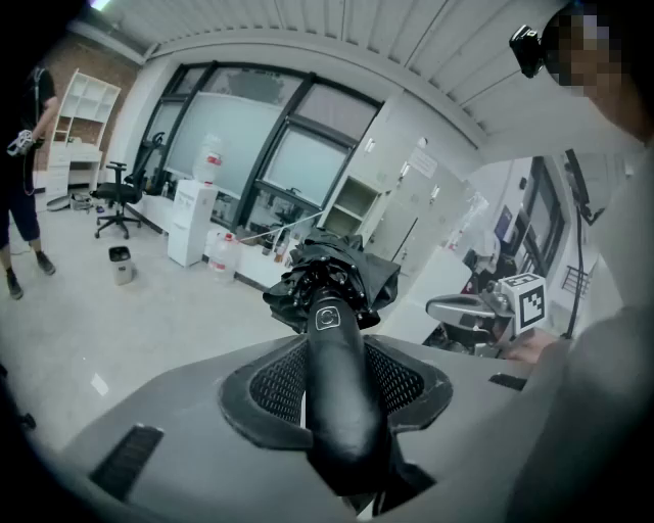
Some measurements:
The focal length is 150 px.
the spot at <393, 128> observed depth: 82.4 centimetres
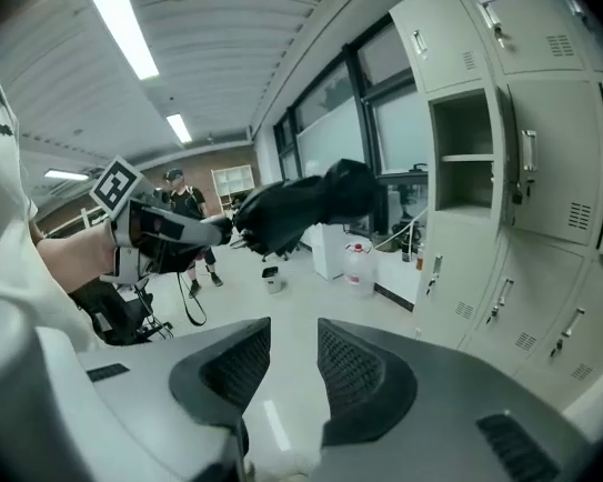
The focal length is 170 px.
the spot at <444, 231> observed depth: 54.1 centimetres
